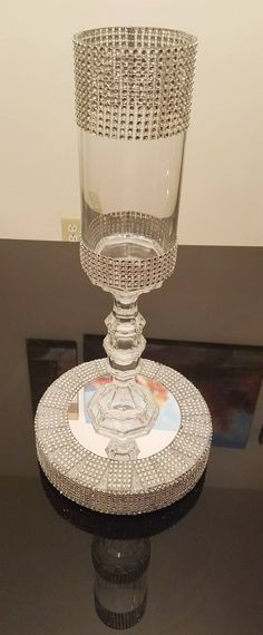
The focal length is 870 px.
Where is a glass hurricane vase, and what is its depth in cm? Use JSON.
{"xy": [130, 197], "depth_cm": 51.2}
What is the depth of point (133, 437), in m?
0.543
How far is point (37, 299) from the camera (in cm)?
66.6
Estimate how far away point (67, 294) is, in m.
0.677
